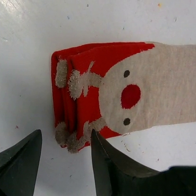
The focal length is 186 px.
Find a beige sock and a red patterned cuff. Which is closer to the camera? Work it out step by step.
Beige sock: pixel (172, 90), depth ≈ 18.2 cm
Red patterned cuff: pixel (82, 61), depth ≈ 12.4 cm
Compare the depths: 12.4 < 18.2
Answer: red patterned cuff
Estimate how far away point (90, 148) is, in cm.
18.0
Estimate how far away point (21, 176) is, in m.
0.09
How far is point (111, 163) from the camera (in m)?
0.08
